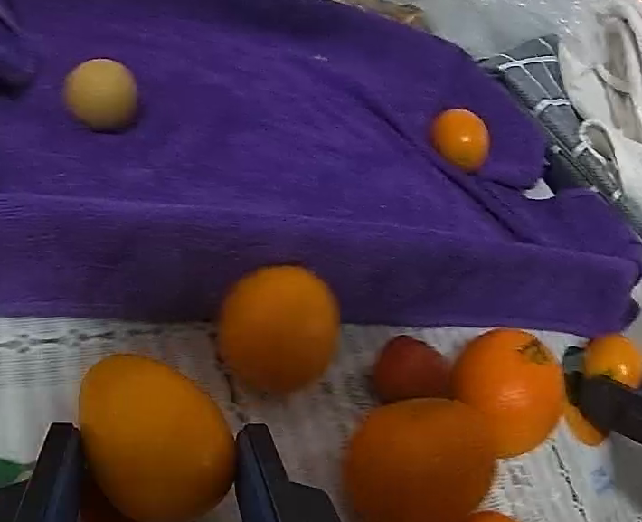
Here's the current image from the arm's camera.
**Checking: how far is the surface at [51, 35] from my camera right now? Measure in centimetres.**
That's 22.7 cm.

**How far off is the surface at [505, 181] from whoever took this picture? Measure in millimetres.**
About 307 mm.

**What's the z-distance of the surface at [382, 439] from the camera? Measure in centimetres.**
The surface at [382, 439] sits about 12.9 cm away.

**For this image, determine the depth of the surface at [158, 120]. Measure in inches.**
8.3 in.

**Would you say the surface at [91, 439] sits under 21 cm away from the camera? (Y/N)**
Y

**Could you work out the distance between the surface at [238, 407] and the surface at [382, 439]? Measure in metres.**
They're about 0.041 m apart.

